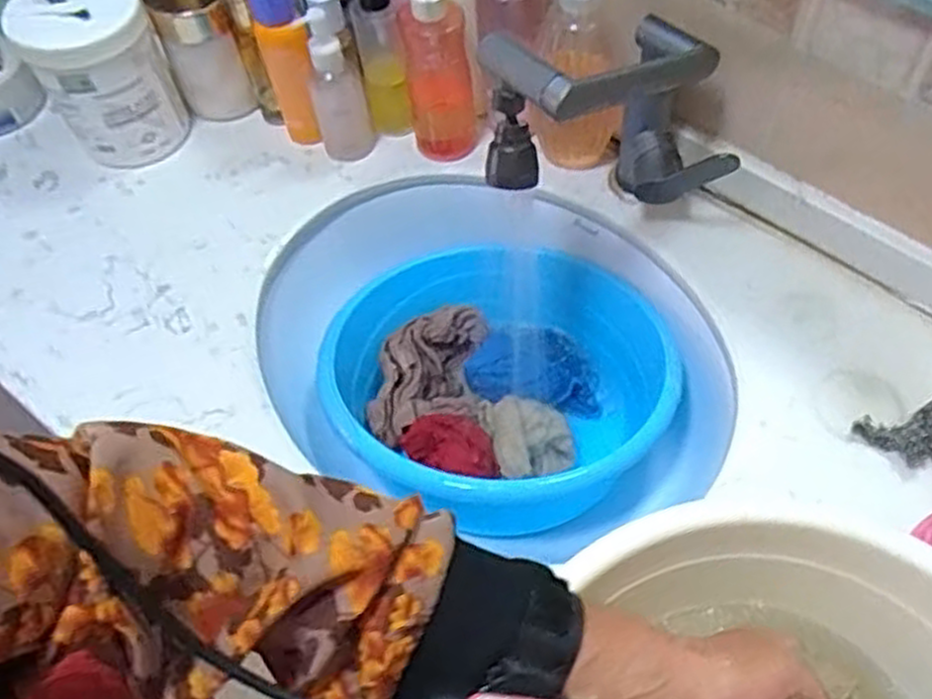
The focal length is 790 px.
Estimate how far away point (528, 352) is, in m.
0.67
